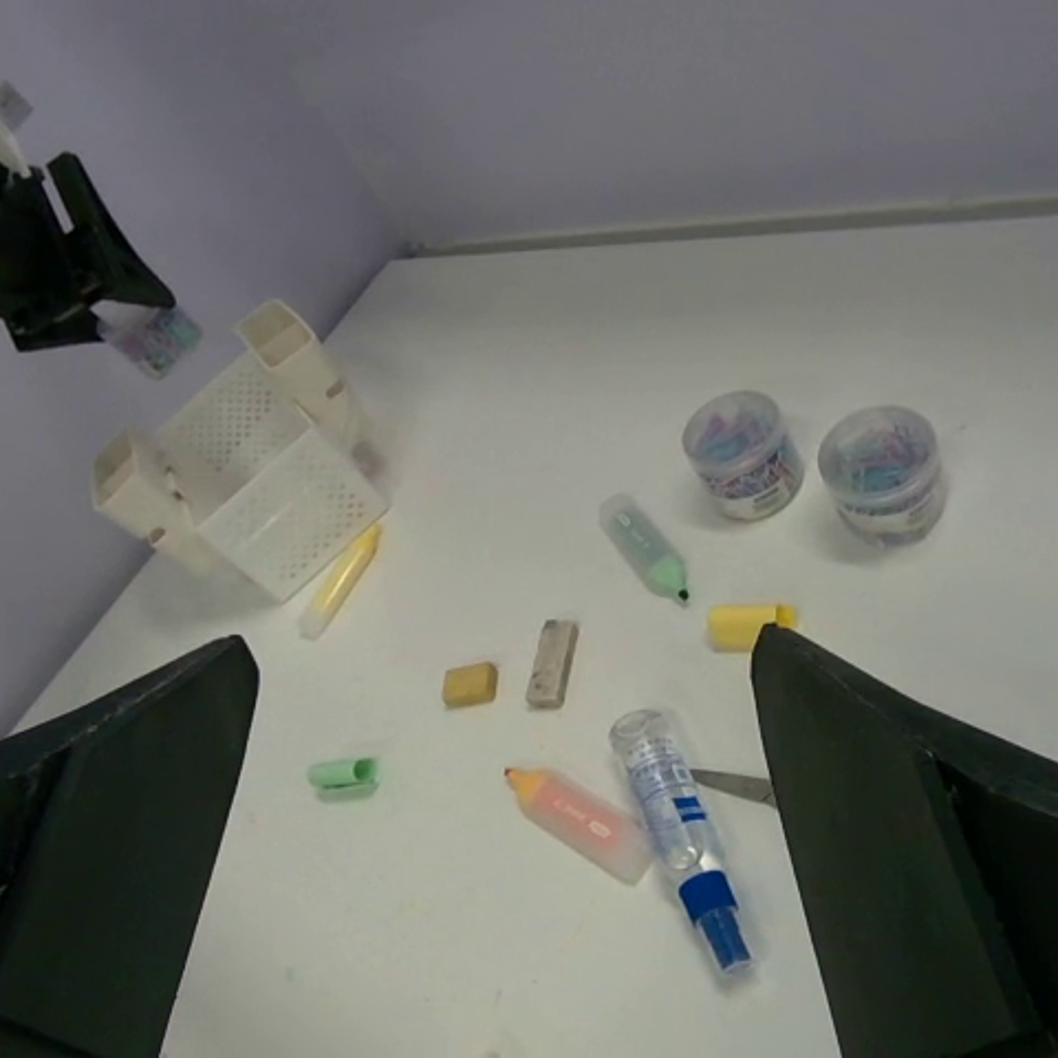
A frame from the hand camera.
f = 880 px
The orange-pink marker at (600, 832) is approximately 3 cm in width.
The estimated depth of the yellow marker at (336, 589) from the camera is 67 cm.
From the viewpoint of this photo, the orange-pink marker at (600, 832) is 44 cm away.
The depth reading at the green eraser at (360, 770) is 54 cm.
